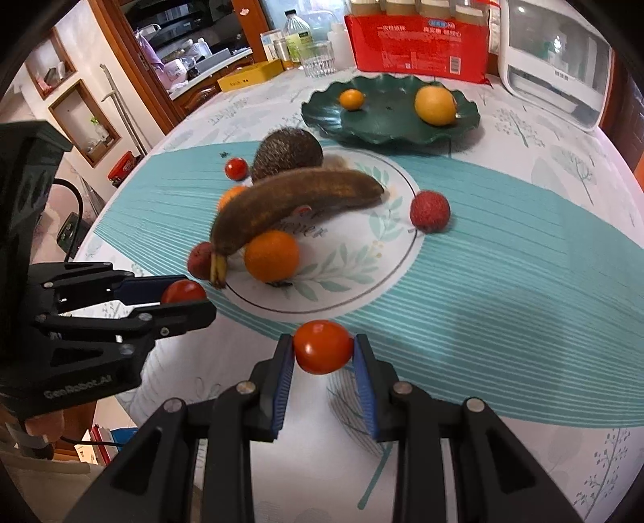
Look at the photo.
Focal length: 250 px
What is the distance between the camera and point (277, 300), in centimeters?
about 18.0 cm
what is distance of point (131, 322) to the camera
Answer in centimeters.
about 8.8 cm
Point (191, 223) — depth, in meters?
about 0.249 m
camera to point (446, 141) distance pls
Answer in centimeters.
about 22.9 cm
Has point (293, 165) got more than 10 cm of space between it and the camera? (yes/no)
yes
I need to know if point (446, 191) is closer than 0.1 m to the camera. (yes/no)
no
